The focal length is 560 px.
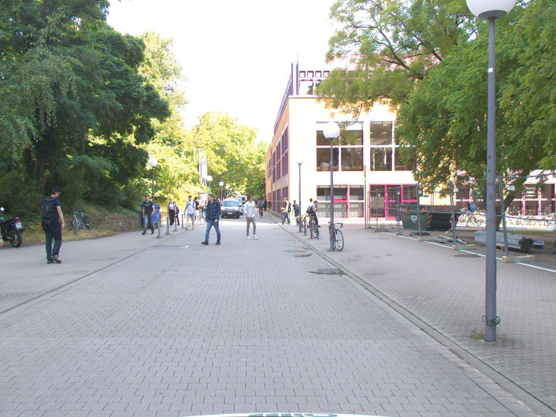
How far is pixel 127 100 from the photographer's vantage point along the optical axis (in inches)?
1039

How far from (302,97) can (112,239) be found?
23.7 meters

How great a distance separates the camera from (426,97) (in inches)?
759

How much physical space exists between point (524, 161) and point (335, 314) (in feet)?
31.4

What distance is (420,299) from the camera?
8.82 m

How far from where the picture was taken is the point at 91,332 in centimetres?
661

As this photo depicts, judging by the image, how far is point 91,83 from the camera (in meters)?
24.4

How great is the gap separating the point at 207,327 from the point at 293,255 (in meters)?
9.99

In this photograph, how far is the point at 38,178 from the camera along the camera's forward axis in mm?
23850

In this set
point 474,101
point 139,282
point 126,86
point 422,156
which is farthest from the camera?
point 126,86

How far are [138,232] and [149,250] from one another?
34.5 ft

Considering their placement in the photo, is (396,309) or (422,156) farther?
(422,156)

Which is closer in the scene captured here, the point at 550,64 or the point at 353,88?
the point at 550,64

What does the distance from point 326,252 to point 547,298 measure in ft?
29.9

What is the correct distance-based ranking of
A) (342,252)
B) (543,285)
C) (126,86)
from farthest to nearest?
(126,86), (342,252), (543,285)

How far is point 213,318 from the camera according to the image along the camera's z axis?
7.53 metres

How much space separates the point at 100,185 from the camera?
28.8 meters

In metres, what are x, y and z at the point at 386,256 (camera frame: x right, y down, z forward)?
(2.98, 1.26, 15.53)

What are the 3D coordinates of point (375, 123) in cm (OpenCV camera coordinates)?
(791, -656, 4588)

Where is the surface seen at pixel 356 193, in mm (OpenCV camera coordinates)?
(6616, -1207, 47796)

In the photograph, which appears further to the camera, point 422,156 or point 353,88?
point 353,88

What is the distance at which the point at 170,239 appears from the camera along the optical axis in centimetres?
2360

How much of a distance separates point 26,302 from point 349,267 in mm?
7448
